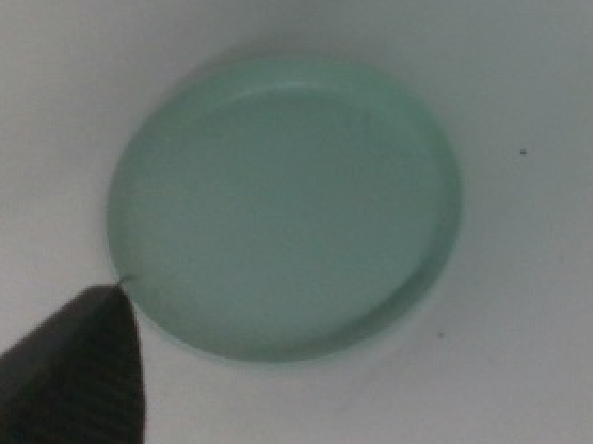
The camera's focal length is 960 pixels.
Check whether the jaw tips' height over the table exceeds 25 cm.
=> Yes.
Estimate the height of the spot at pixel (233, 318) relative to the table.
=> It's 0.0 cm up.
